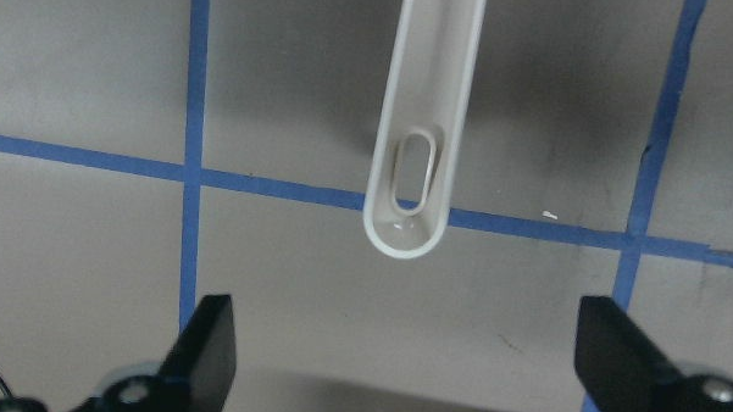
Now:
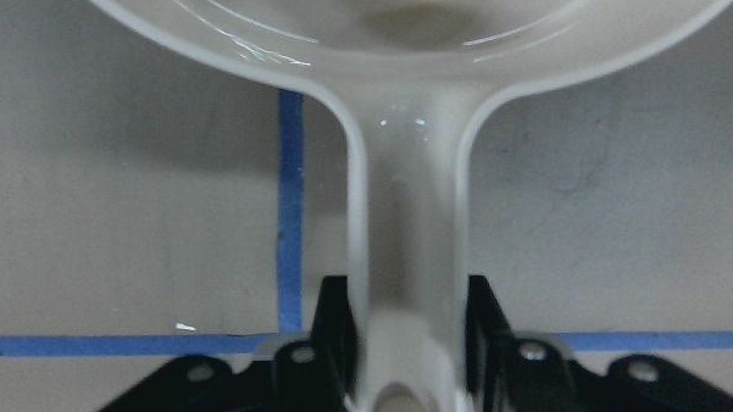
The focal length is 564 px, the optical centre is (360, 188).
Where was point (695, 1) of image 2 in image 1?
out of view
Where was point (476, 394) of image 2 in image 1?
out of view
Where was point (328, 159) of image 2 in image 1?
[701, 88]
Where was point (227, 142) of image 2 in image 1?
[619, 65]
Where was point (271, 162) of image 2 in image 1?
[652, 86]
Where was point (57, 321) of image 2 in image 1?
[452, 194]
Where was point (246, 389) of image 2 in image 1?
on the gripper
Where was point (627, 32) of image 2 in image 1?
out of view
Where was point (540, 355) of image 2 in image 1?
on the gripper
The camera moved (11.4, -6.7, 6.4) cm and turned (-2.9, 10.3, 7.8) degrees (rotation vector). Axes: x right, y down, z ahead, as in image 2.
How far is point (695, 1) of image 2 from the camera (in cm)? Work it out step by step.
Same point in image 1: out of view, so can't triangulate
Estimated depth ~ 14.6 cm
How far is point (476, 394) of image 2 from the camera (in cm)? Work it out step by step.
Same point in image 1: out of view, so can't triangulate
Estimated depth ~ 12.9 cm
